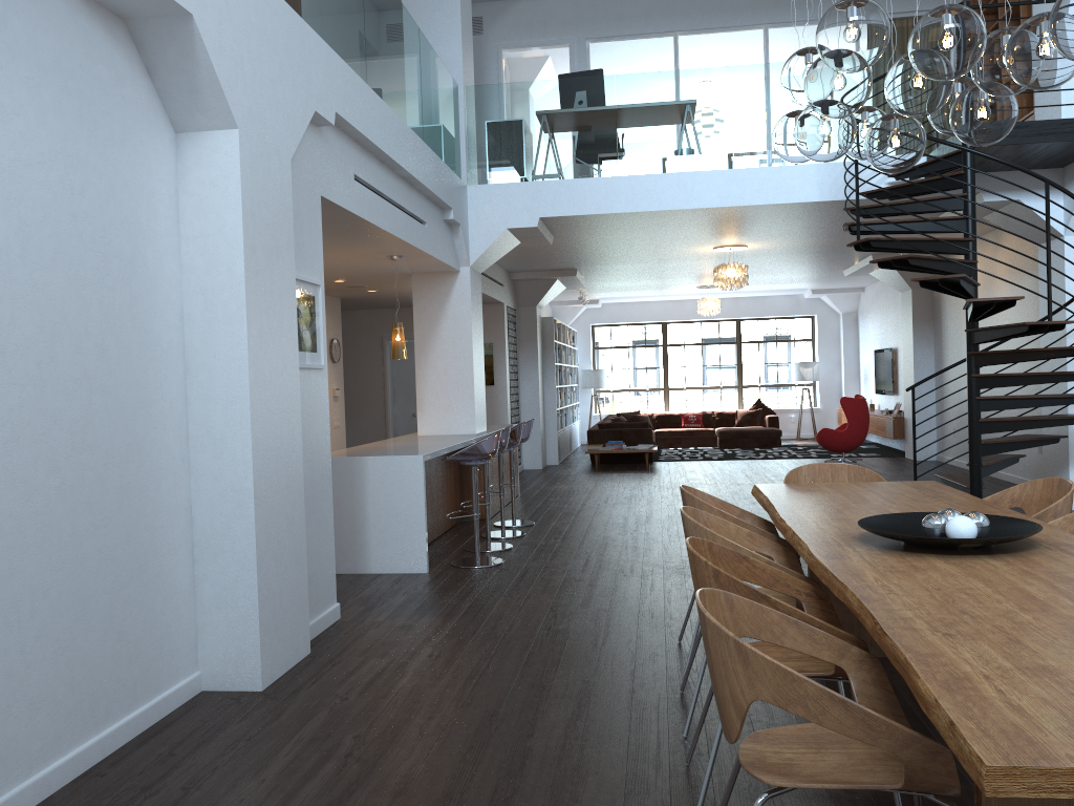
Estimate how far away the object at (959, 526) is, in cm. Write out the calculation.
Endpoints: (945, 527), (977, 527)
Actual span: about 11.1 cm
Span in the image = 977 - 945 = 32 px
Focal length: about 930 px
Depth = focal length * actual span / span in the image = 930 * 11.1 / 32 = 322.6 cm
